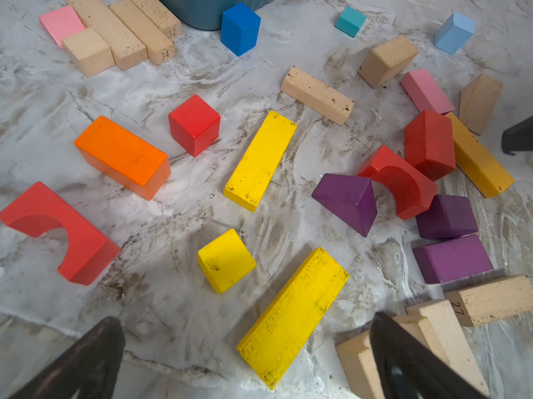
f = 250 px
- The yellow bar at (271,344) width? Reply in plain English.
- The breadth of the yellow bar at (271,344) is about 3.1 centimeters.
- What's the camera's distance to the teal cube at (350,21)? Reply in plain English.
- Measured from the camera, the teal cube at (350,21) is 30.3 centimeters away.
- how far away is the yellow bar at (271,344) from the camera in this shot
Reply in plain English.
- Seen from the camera, the yellow bar at (271,344) lies at a depth of 15.4 centimeters.
